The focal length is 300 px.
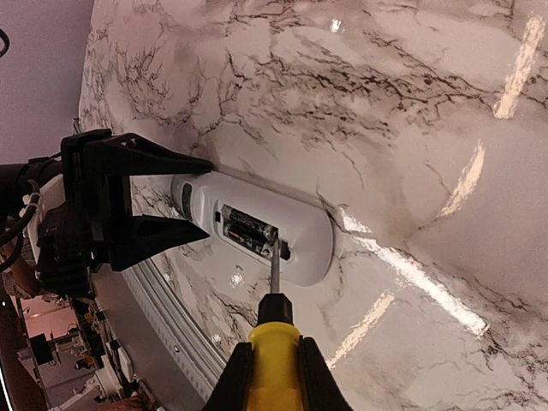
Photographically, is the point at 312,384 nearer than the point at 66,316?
Yes

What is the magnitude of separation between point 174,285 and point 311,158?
0.229 metres

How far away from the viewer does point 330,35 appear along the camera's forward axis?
12.9cm

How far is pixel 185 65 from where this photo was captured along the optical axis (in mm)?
222

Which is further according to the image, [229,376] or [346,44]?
[346,44]

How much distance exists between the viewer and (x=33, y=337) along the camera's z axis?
240.5 centimetres

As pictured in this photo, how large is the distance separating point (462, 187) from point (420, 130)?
30 mm

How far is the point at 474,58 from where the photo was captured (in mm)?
86

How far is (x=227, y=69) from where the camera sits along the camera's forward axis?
0.187m

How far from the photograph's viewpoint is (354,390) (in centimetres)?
15.6

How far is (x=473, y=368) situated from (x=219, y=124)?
8.41 inches

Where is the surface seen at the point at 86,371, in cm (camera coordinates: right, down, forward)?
(-215.3, 199.4, 266.1)

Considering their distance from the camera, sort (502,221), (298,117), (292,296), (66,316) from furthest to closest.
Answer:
(66,316), (292,296), (298,117), (502,221)

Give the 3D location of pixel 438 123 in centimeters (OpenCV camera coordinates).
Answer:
(7.0, -3.2, 10.4)

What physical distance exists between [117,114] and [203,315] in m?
0.283

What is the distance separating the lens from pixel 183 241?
21.0 cm

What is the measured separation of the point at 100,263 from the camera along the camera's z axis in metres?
0.198
